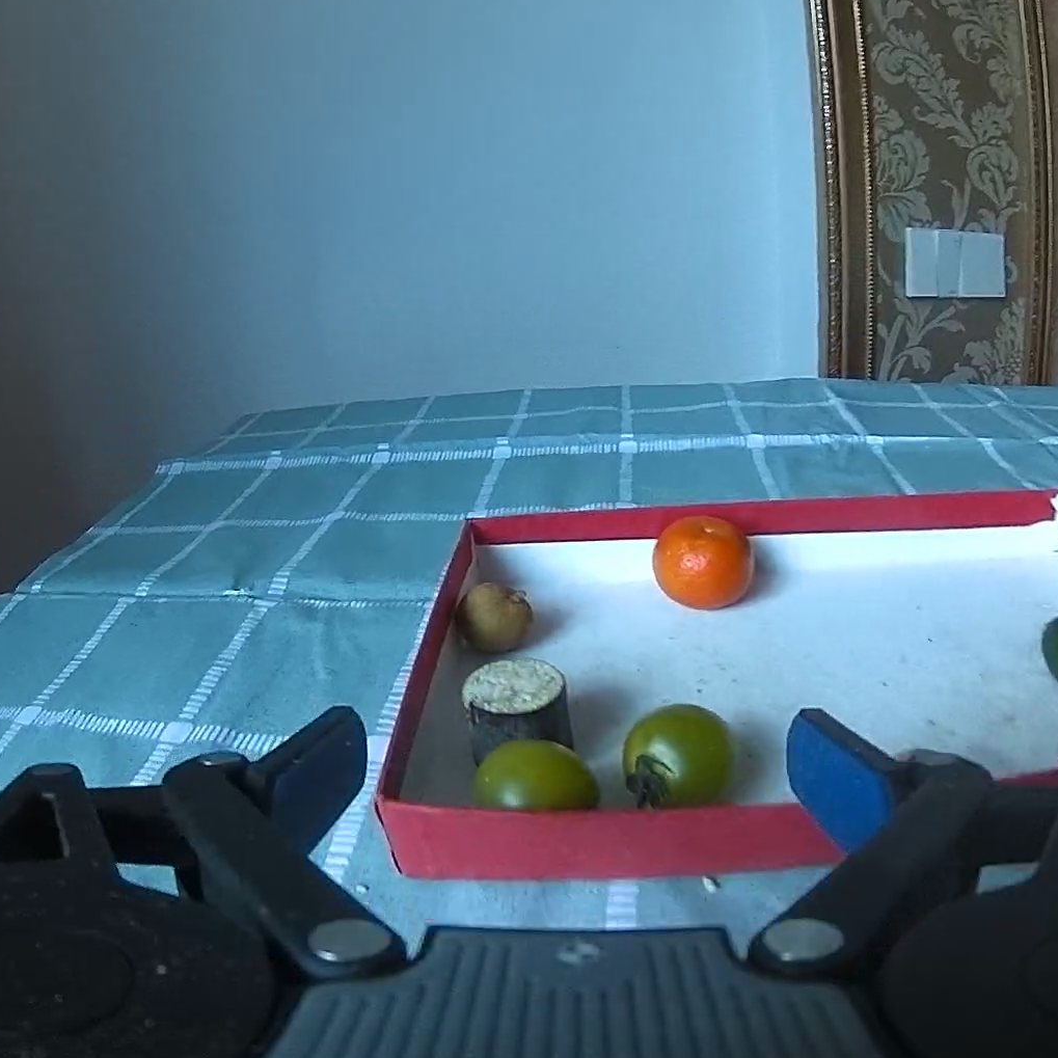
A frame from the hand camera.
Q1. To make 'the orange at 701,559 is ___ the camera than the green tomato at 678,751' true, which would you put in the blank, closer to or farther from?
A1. farther from

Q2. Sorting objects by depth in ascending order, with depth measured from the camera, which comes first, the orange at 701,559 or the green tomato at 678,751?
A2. the green tomato

